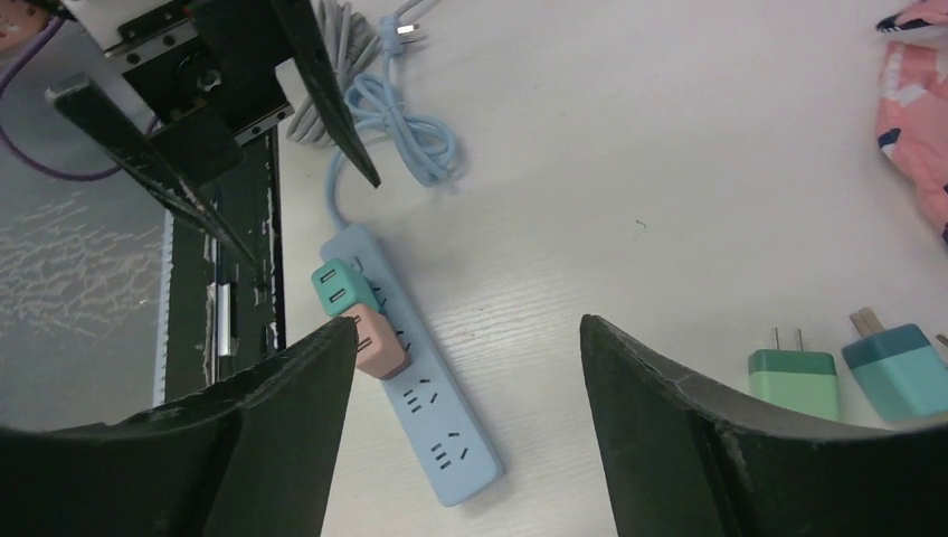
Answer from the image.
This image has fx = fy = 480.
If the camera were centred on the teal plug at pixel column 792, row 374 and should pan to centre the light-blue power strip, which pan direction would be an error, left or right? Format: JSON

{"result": "right"}

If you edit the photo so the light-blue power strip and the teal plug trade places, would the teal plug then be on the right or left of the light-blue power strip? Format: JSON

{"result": "left"}

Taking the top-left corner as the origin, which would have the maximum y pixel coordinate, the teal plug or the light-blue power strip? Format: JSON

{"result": "the light-blue power strip"}

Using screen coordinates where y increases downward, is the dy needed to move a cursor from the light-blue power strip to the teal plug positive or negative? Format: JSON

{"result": "negative"}

